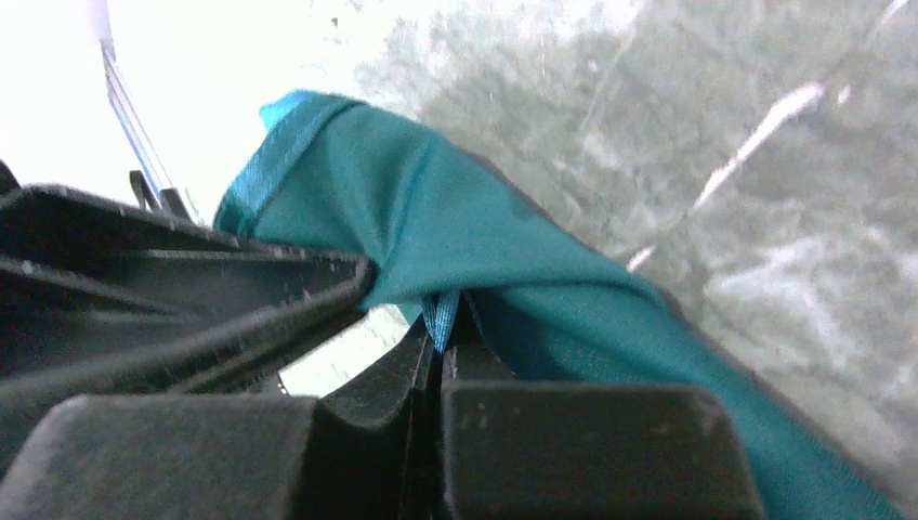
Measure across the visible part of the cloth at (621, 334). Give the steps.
Physical span ≈ 14.1 cm
Edge pixels: (261, 146), (818, 437)
Span in pixels = √((818 − 261)² + (437 − 146)²) = 628 px
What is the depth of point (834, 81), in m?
0.073
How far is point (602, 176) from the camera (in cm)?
10.7
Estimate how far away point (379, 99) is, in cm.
16.2
